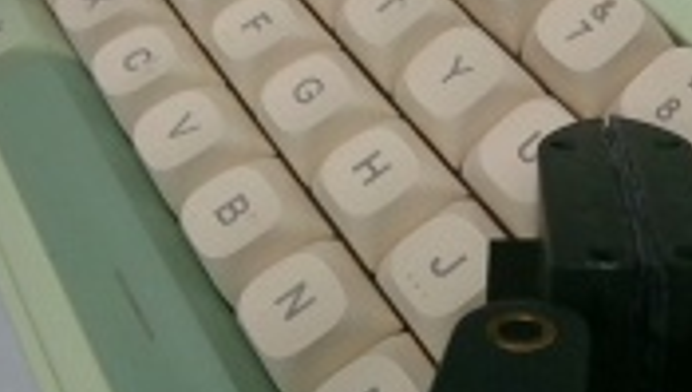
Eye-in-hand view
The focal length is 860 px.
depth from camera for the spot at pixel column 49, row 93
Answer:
15.9 cm from the camera.
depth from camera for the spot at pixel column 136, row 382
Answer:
12.7 cm from the camera.
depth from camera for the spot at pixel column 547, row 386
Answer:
6.2 cm from the camera.
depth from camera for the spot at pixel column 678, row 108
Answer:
10.9 cm from the camera.
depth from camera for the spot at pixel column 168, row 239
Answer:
13.7 cm from the camera.
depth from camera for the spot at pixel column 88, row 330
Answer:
13.5 cm from the camera.
